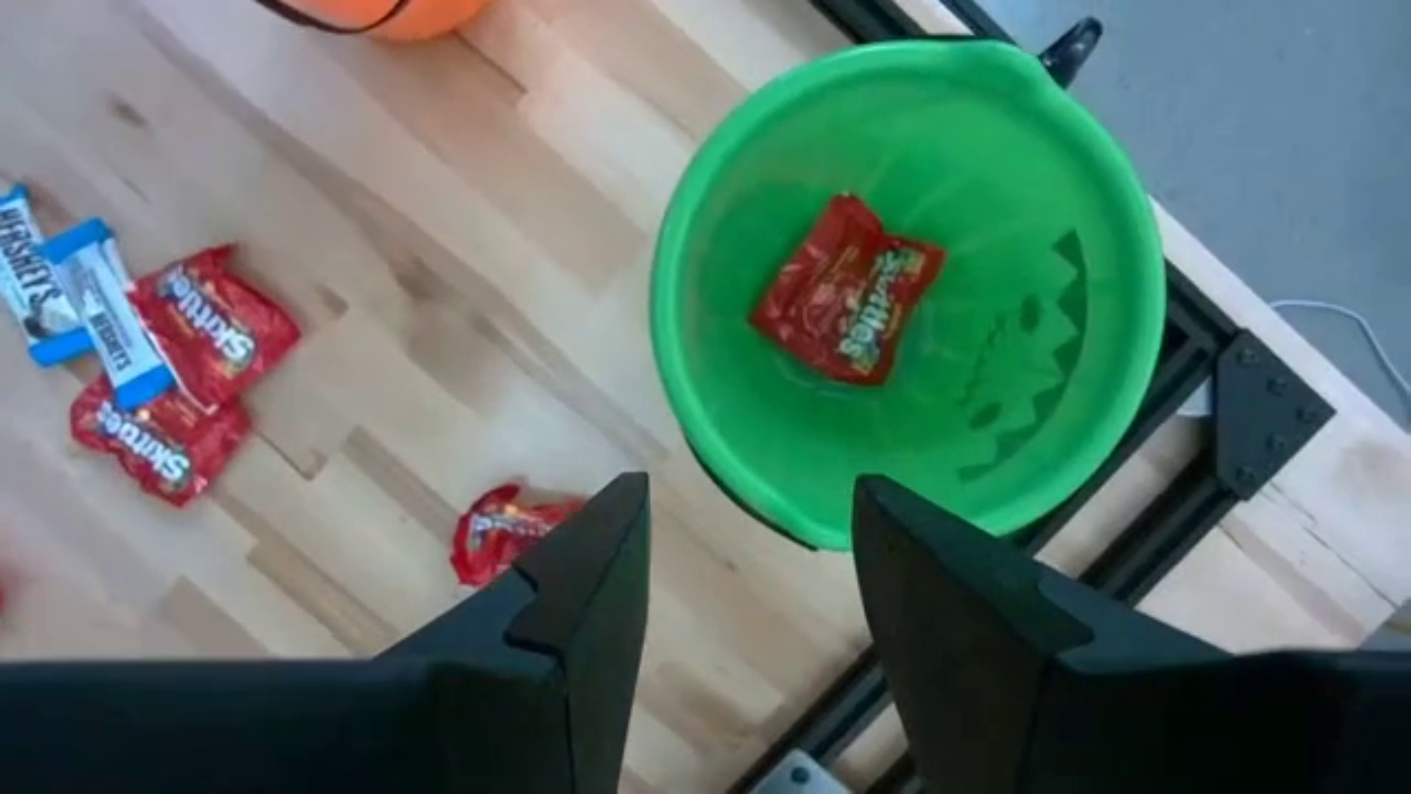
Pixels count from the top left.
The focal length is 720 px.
Question: what depth is the red candy at (834, 307) at
(in centimetres) Number only.
Answer: 34.9

Question: what depth is the red packet at (223, 329) at
(in centimetres) Number only.
Answer: 36.1

Question: What width must the gripper clear to close on the red candy at (834, 307), in centimetres? Number only.
Answer: 6.3

Question: The red packet at (223, 329) is how far from the red candy at (834, 307), in centimetres? Number only.
Answer: 30.7

